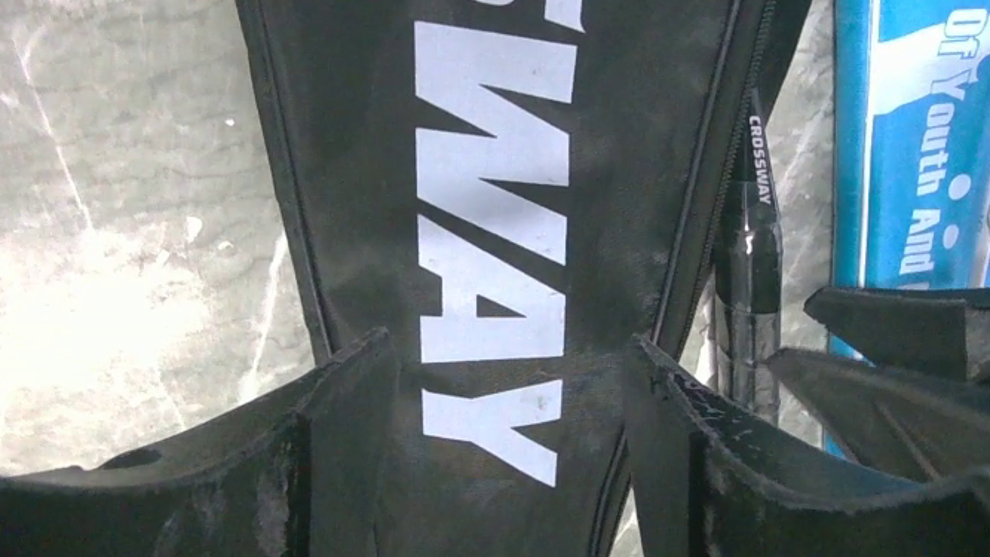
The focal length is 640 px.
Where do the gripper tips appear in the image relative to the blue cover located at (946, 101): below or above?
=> Below
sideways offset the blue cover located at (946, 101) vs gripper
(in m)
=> Right: 0.180 m
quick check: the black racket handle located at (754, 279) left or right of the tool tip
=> Right
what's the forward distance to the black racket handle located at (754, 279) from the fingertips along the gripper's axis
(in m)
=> ~0.073 m
